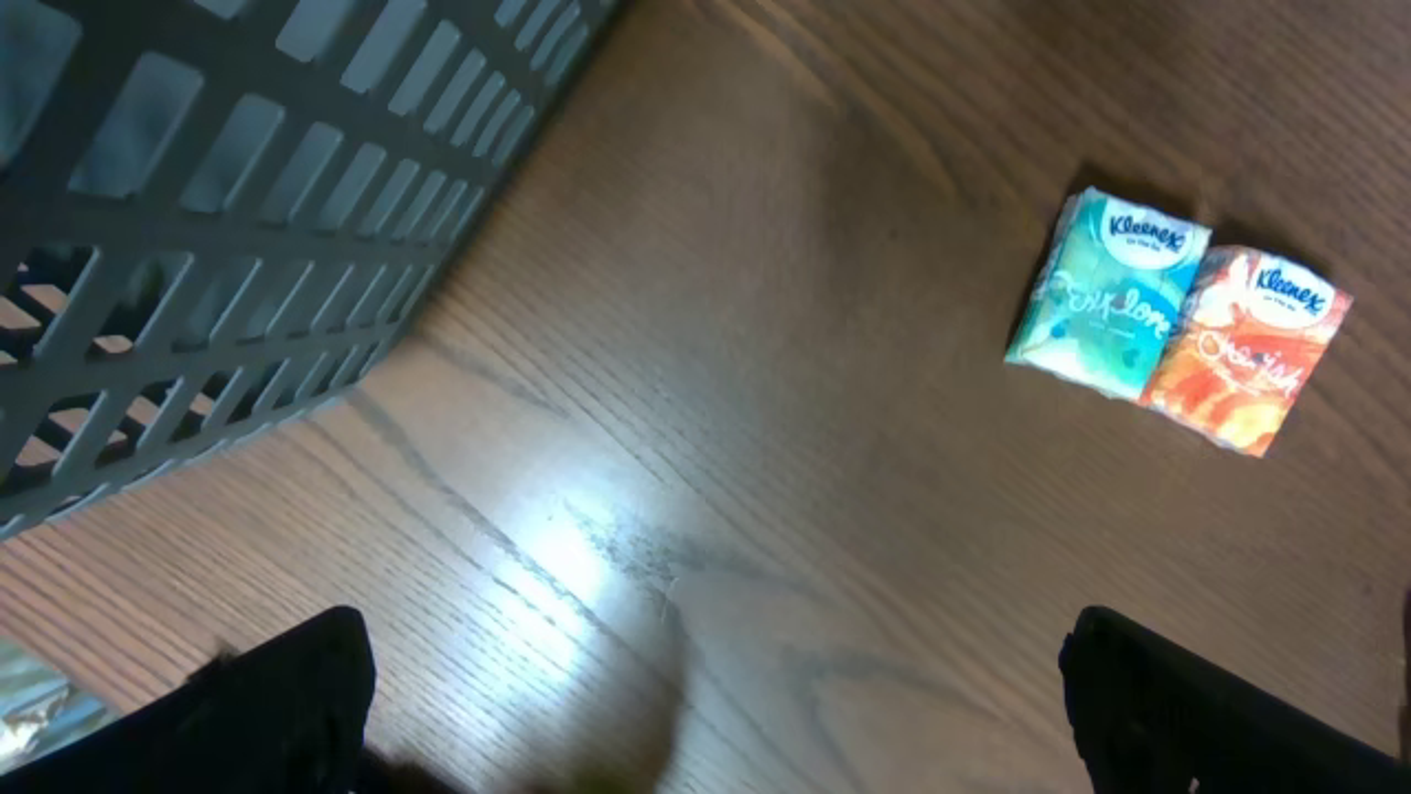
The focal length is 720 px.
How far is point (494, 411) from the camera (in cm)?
33.4
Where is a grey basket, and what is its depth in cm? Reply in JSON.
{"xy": [261, 144], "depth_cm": 15.2}
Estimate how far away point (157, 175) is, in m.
0.132
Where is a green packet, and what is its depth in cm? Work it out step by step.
Pixel: (1099, 320)
Opposite edges: (1077, 383), (1140, 207)
Size in the image = sqrt((1140 - 1077)^2 + (383 - 207)^2) = 187 px
True size ≈ 7.3 cm
Distance from the camera = focal length * true size / size in the image = 720 * 7.3 / 187 = 28.1 cm
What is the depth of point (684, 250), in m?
0.321
